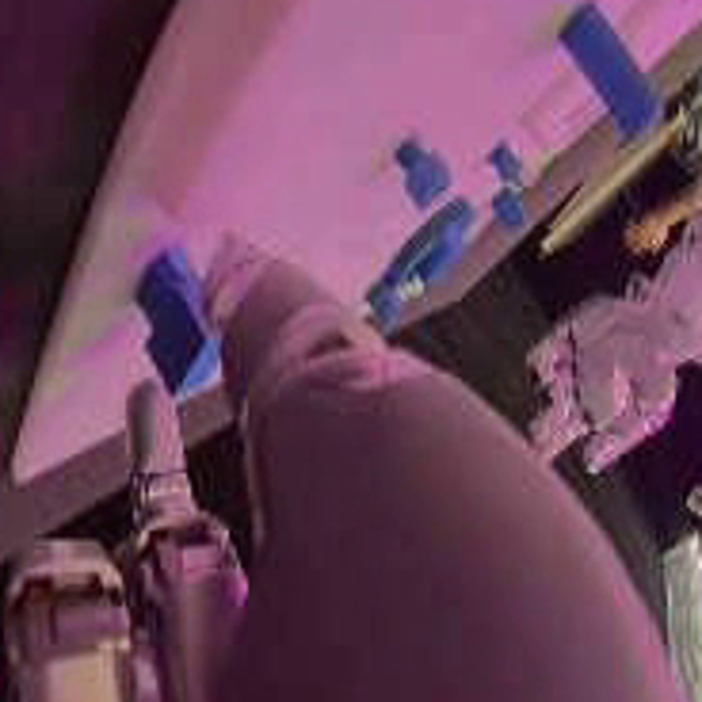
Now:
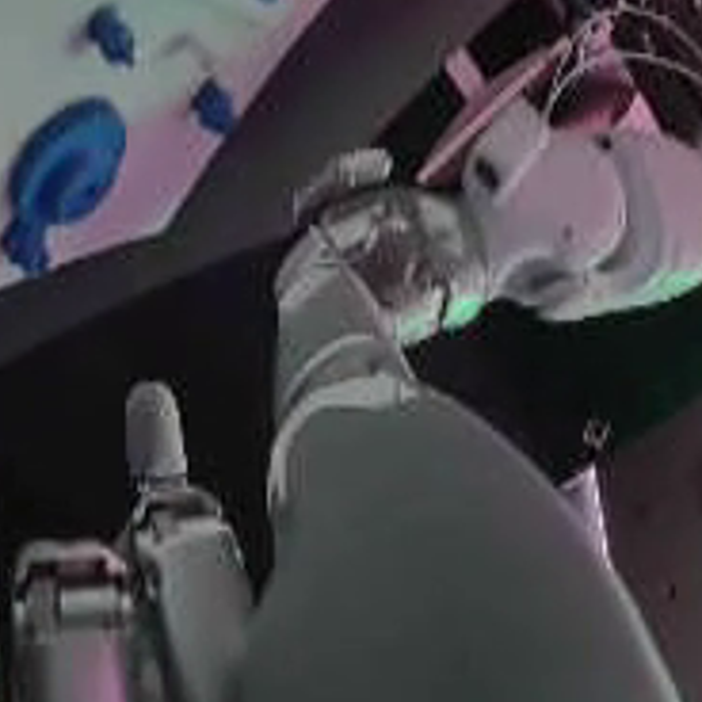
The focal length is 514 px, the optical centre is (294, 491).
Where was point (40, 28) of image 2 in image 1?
[480, 147]
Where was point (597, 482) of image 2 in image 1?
[699, 551]
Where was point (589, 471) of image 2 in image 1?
[692, 540]
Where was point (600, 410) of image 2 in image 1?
out of view
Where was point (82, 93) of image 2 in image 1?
[462, 189]
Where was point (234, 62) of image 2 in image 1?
[523, 171]
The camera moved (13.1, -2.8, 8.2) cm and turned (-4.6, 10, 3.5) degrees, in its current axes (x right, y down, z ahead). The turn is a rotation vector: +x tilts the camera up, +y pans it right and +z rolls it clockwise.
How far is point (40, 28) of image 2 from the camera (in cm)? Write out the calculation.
In image 1: (480, 147)
Lens distortion: too large to triangulate
Depth by eye ≈ 13.8 cm
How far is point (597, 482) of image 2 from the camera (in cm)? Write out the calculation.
In image 1: (699, 551)
Lens distortion: too large to triangulate
Depth by eye ≈ 270.1 cm
